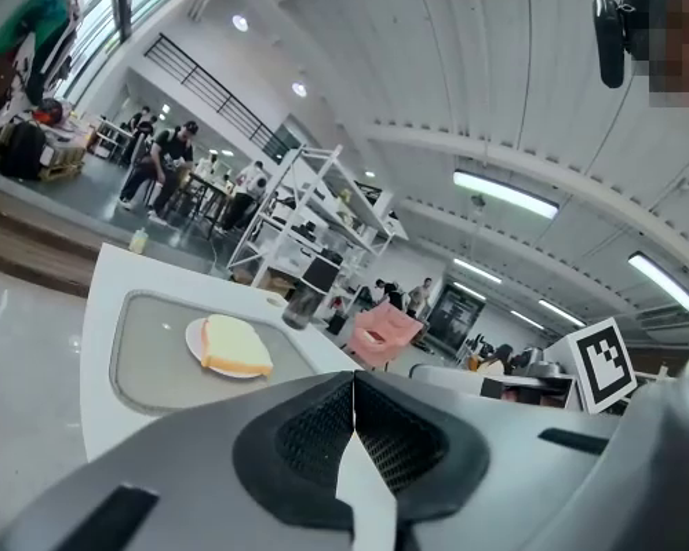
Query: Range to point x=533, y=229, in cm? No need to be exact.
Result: 234 cm.
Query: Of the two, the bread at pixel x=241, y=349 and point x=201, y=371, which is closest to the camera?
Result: Point x=201, y=371.
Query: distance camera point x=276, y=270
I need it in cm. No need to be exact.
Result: 222 cm.
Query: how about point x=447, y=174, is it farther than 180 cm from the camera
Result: Yes.
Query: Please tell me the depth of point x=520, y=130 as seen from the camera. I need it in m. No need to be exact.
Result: 1.29 m.
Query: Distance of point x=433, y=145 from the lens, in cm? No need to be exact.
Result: 200 cm.
